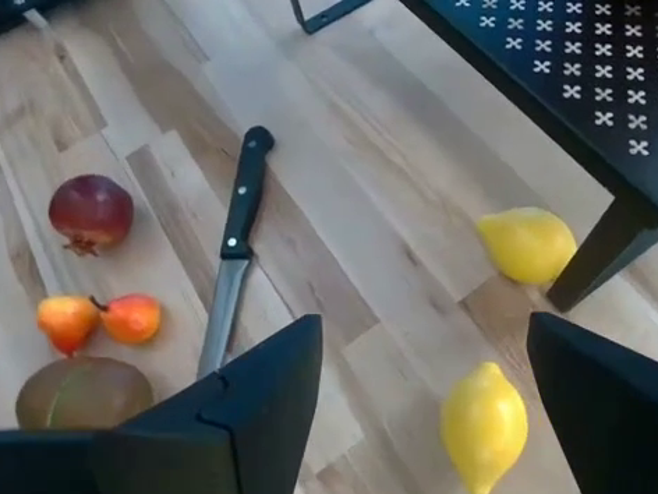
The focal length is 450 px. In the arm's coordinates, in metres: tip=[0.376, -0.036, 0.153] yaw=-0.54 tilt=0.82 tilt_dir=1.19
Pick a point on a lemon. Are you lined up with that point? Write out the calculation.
Lemon: at (484, 427)
Spot straight below the gripper: (458, 403)
Offset right in the picture ≈ 0.011 m
Offset up in the picture ≈ -0.013 m
Picture right, in the arm's axes = (cos(yaw), sin(yaw)) = (cos(-0.54), sin(-0.54)) = (0.858, -0.514)
Picture up, in the arm's axes = (-sin(yaw), cos(yaw)) = (0.514, 0.858)
Move = offset right × picture right + offset up × picture up = 0.011 × (0.858, -0.514) + (-0.013) × (0.514, 0.858) = (0.003, -0.017) m
Goal = tip + move = (0.376, -0.036) + (0.003, -0.017) = (0.379, -0.053) m
Distance to move = √(0.003² + (-0.017)²) = 0.017 m
Lined up (within 0.02 m)? 0.017 < 0.02, so yes
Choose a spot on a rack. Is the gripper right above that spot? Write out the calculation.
Rack: at (634, 84)
Spot straight below the gripper: (458, 403)
Offset right in the picture ≈ 0.075 m
Offset up in the picture ≈ 0.097 m
Picture right, in the arm's axes = (cos(yaw), sin(yaw)) = (cos(-0.54), sin(-0.54)) = (0.858, -0.514)
Picture up, in the arm's axes = (-sin(yaw), cos(yaw)) = (0.514, 0.858)
Move = offset right × picture right + offset up × picture up = 0.075 × (0.858, -0.514) + 0.097 × (0.514, 0.858) = (0.114, 0.045) m
Goal = tip + move = (0.376, -0.036) + (0.114, 0.045) = (0.490, 0.009) m
Distance to move = √(0.114² + 0.045²) = 0.123 m
Lined up (within 0.02 m)? 0.123 ≥ 0.02, so no
